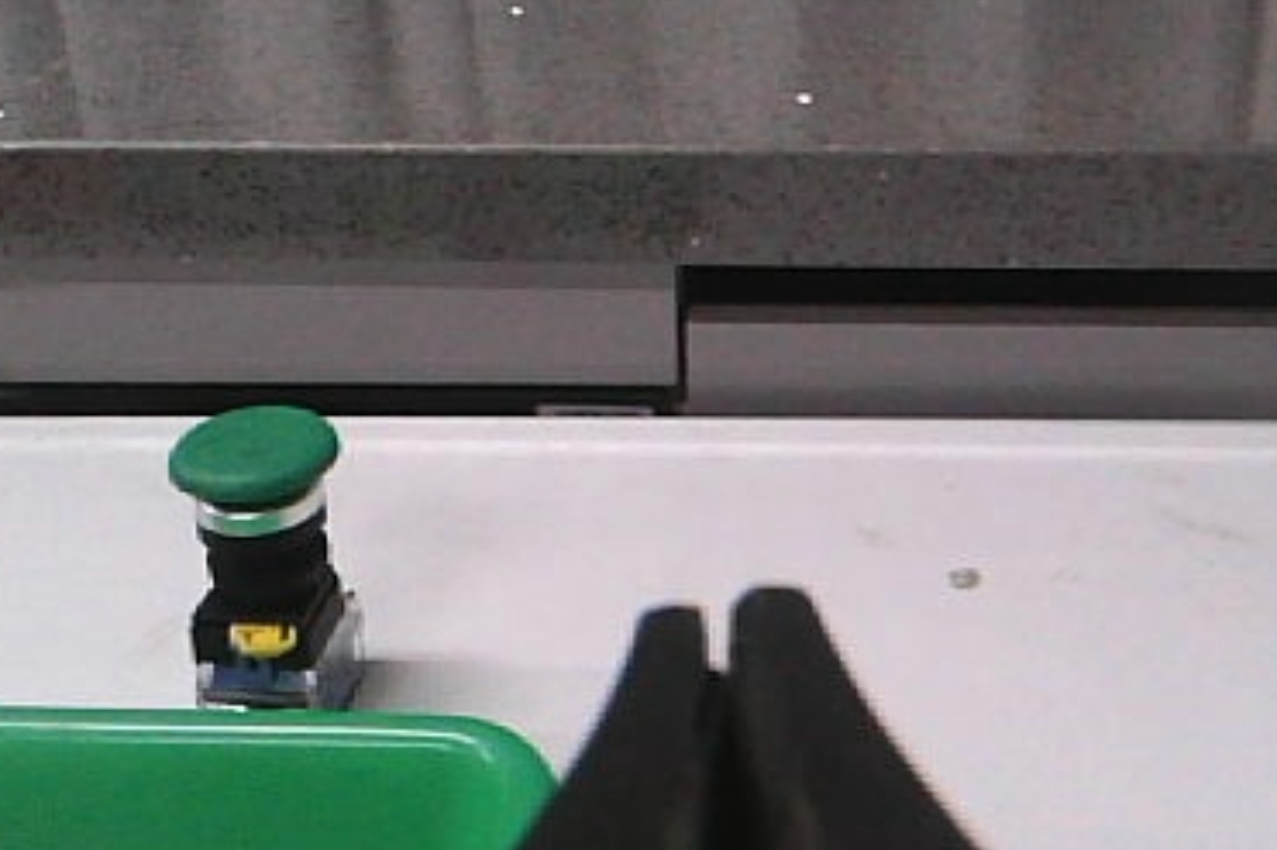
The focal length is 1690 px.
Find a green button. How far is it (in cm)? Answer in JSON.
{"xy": [256, 455], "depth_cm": 39.0}
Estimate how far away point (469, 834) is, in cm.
36.7
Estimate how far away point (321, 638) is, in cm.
40.2
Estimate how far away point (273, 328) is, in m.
0.561
